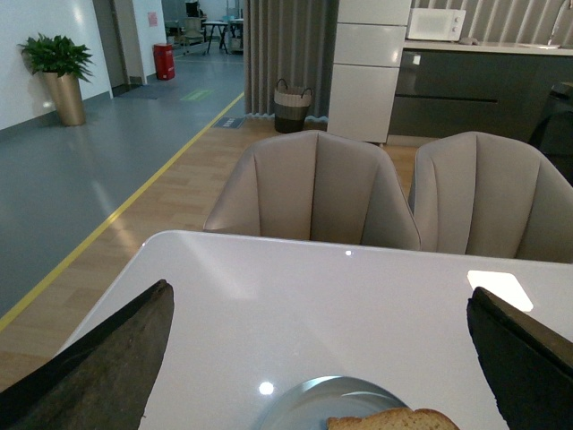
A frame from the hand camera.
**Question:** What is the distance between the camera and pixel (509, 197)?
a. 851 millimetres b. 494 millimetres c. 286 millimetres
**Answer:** a

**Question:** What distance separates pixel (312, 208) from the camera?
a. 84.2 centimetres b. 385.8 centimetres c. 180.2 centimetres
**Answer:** a

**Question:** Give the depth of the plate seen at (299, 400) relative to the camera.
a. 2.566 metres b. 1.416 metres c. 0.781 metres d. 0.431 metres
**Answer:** d

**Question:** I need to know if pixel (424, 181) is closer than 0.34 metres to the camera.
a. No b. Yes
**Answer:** a

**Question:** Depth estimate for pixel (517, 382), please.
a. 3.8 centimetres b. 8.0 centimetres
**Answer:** b

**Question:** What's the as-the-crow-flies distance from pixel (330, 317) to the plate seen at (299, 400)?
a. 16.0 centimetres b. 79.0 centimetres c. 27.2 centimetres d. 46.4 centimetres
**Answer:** a

